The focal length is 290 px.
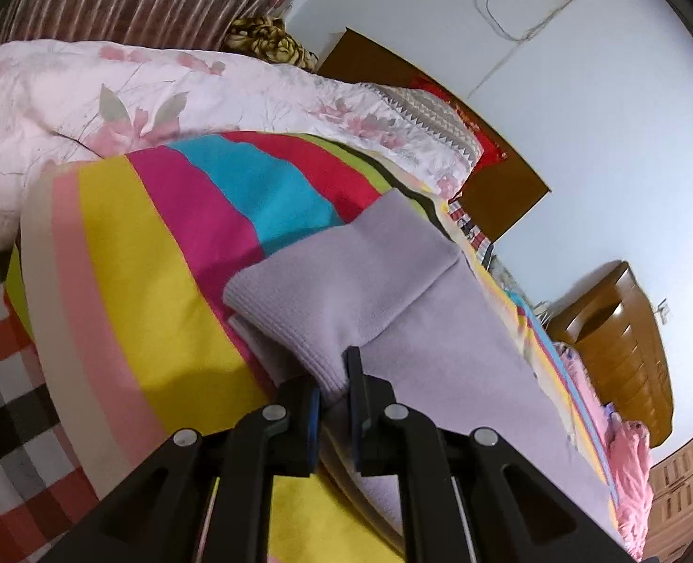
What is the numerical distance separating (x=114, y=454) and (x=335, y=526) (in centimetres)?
9.0

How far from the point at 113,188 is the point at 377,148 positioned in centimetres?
78.3

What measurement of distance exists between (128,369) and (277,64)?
1.050 metres

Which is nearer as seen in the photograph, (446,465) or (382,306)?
(446,465)

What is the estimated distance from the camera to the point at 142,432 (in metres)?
0.074

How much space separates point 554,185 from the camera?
1.164 metres

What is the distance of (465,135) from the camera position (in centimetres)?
100.7

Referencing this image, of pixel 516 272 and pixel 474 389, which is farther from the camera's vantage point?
pixel 516 272

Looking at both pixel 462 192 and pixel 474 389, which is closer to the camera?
pixel 474 389

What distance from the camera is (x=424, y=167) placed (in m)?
0.916

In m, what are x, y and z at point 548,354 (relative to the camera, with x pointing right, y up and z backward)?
(0.340, -0.121, -0.391)

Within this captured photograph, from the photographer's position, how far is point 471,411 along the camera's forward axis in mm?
126

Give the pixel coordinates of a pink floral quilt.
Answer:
[103, 104]

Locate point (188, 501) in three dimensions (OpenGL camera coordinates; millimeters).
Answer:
(-33, -47, -41)

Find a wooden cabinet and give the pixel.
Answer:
[681,489]

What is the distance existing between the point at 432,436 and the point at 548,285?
1.711 metres

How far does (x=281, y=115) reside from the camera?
41.4 cm

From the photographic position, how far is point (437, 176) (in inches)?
36.26

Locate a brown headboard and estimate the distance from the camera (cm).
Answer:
(493, 173), 127.9 cm

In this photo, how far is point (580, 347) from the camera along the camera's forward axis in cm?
118.4
